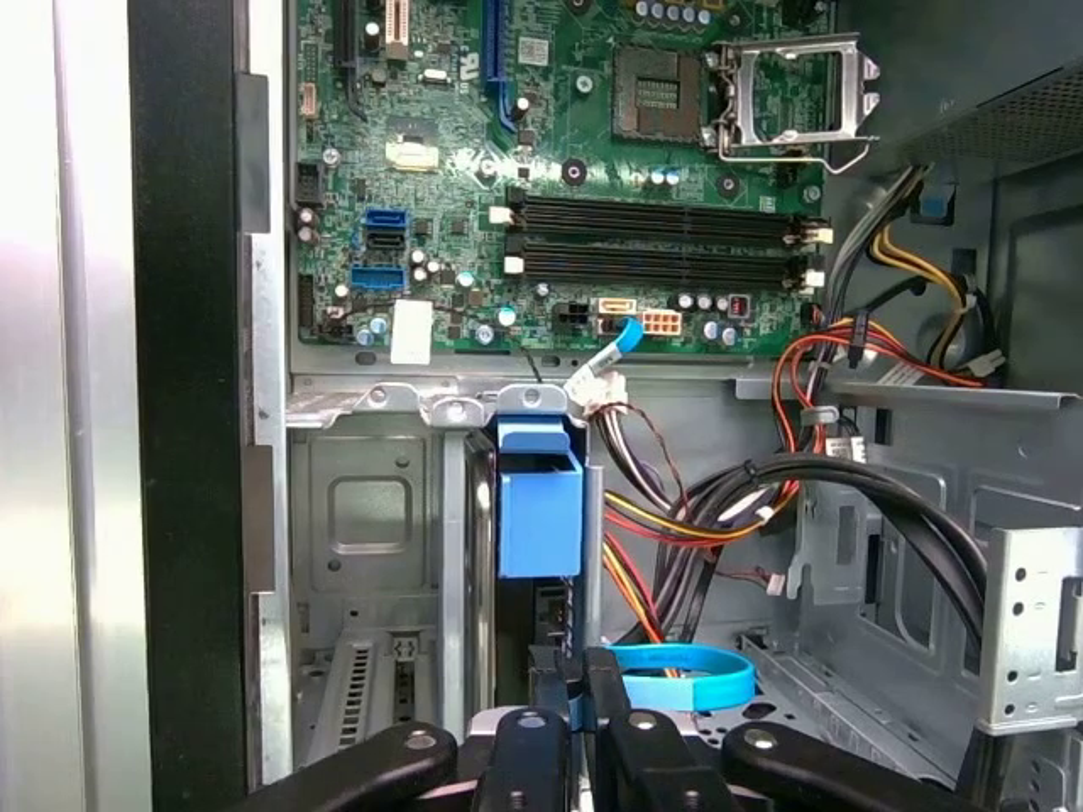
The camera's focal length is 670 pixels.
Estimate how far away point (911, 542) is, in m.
0.244
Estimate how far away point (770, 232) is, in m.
0.318
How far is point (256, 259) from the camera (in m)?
0.140
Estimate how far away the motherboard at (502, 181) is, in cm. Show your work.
Actual span ≈ 24.7 cm
Edge pixels: (293, 181), (821, 181)
Span in the image = 821 - 293 = 528 px
Depth = focal length × actual span / span in the image = 670 × 24.7 / 528 = 31.3 cm
